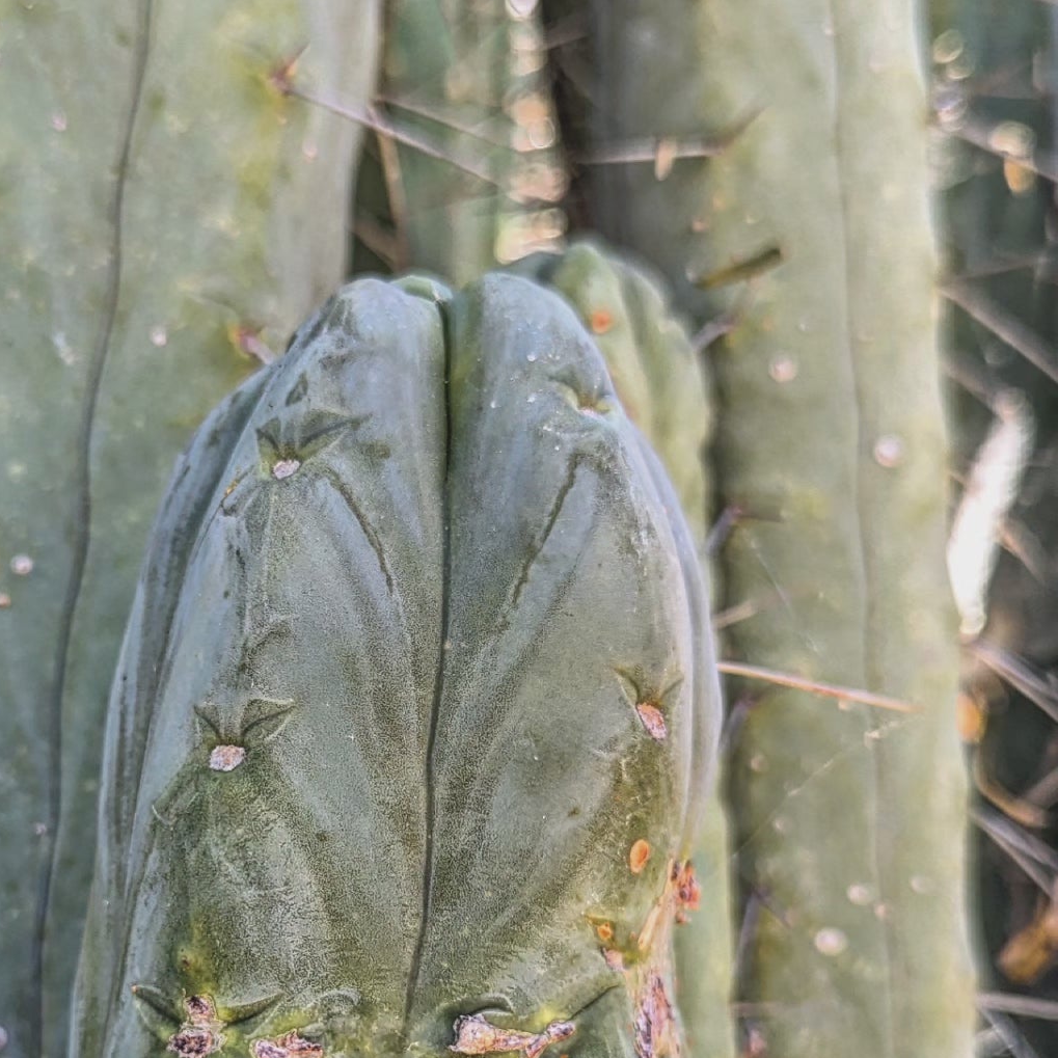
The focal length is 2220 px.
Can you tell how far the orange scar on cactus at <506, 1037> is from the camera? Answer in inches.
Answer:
Roughly 11.9 inches
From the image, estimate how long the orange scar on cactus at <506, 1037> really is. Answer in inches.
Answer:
Roughly 0.6 inches
